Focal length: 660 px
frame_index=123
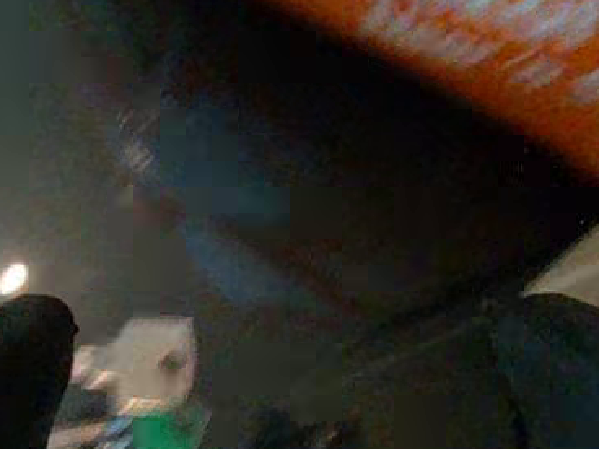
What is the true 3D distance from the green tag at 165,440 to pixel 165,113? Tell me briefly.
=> Around 10.5 cm, point to point.
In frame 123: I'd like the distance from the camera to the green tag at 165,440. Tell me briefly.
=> 16.8 cm.
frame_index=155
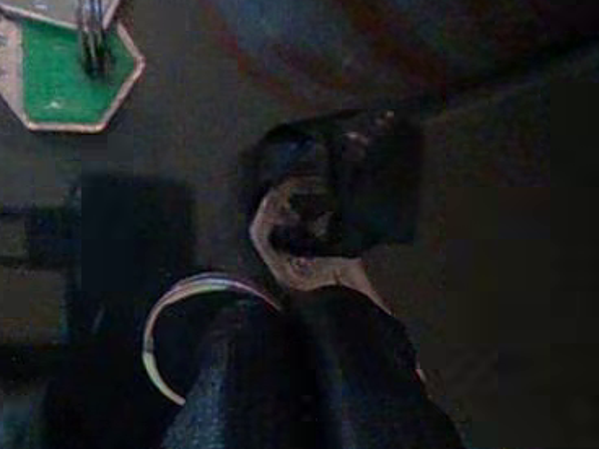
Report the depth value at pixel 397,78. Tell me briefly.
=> Around 12.2 cm.
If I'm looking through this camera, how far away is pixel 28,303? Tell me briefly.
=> Roughly 10.5 cm.
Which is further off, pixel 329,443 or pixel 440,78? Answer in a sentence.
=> Pixel 440,78 is farther.
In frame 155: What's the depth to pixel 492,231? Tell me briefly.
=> About 12.8 cm.
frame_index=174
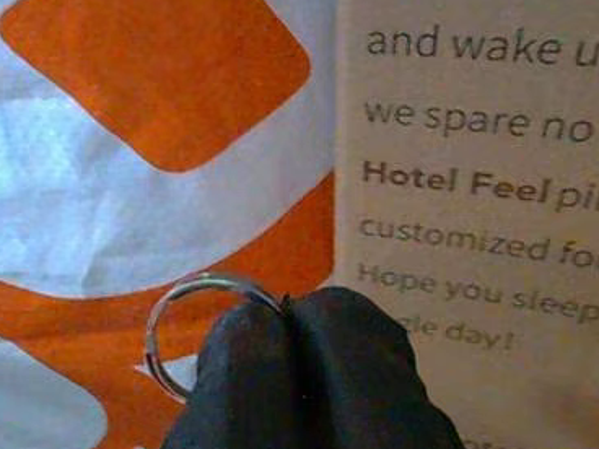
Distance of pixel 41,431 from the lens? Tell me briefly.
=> Approximately 25.7 cm.
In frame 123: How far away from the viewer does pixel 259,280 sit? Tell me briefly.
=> Close to 20.2 cm.
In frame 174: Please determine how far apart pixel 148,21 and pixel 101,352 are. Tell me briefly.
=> Somewhere around 11.9 cm.
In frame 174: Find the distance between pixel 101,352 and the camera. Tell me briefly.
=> Somewhere near 23.4 cm.
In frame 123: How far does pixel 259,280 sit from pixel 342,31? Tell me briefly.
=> 7.7 cm or so.
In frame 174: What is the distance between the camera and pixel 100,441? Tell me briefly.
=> Depth: 26.1 cm.
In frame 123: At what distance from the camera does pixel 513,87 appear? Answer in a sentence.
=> The camera is 18.0 cm from pixel 513,87.
